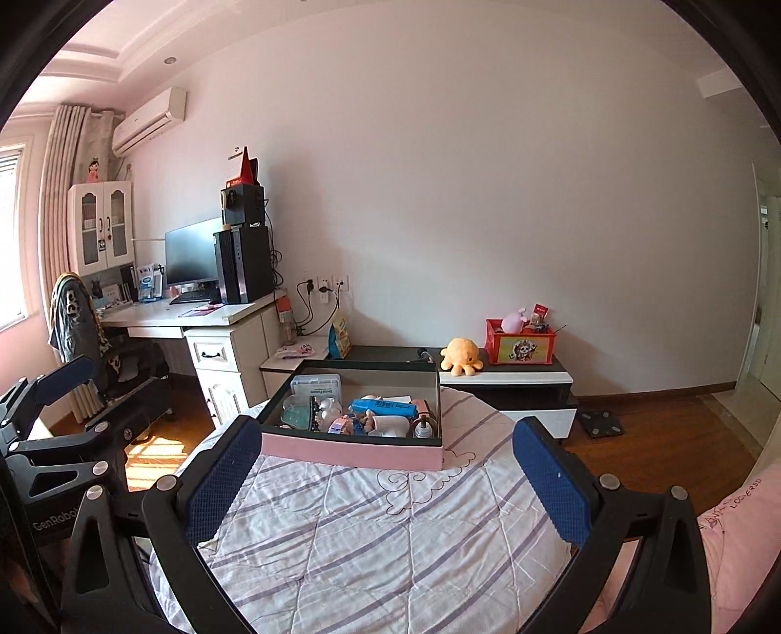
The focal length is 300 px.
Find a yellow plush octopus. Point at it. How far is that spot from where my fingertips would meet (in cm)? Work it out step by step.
Where the fingertips would meet: pixel (387, 417), depth ~ 12.9 cm
Yellow plush octopus: pixel (462, 357), depth ~ 129.4 cm
Ahead = object depth - fingertip depth = 129.4 - 12.9 = 116.5 cm
Right of the fingertips ~ 33.8 cm
Down from the fingertips ~ 6.6 cm
Distance = sqrt(ahead**2 + right**2 + down**2) = sqrt(116.5**2 + 33.8**2 + 6.6**2) = 121.5 cm
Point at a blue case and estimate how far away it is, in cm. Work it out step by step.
Location: (386, 406)
Opposite edges: (351, 404), (416, 411)
Size in the image = sqrt((416 - 351)**2 + (411 - 404)**2) = 65 px
Real size ~ 10.3 cm
Distance = focal length * real size / size in the image = 300 * 10.3 / 65 = 47.5 cm
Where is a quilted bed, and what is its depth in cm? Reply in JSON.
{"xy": [371, 546], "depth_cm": 27.1}
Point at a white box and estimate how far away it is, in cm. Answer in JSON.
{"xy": [315, 386], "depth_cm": 51.7}
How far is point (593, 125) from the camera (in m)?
1.06
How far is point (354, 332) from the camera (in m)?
1.65
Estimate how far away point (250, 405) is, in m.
1.30
